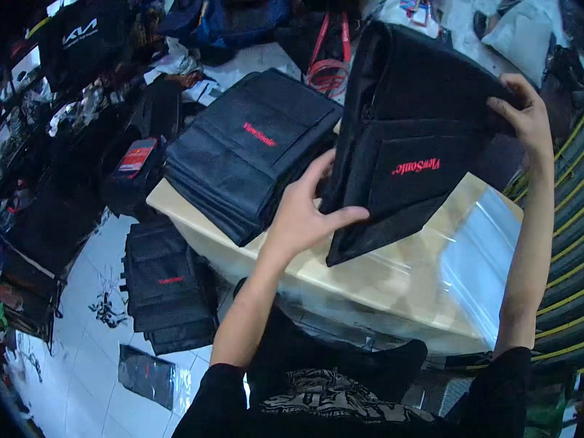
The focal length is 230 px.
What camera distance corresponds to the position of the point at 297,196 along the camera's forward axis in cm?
25.6

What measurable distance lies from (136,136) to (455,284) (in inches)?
67.86

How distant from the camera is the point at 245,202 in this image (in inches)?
16.04

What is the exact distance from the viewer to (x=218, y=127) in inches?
17.78

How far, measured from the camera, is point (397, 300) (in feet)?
1.264

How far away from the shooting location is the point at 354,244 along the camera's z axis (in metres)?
0.326

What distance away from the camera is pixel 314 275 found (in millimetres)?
410

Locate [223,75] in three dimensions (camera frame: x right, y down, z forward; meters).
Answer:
(-0.491, -0.997, 1.282)

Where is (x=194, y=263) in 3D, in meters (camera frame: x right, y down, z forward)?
(-0.338, 0.152, 0.714)

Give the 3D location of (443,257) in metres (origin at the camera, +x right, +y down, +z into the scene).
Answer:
(0.342, 0.087, 0.420)

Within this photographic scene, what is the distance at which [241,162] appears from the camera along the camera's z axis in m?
0.426

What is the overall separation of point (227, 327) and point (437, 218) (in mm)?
537

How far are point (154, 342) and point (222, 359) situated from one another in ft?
1.753

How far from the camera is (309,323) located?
1.013m

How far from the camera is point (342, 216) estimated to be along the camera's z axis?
244 millimetres
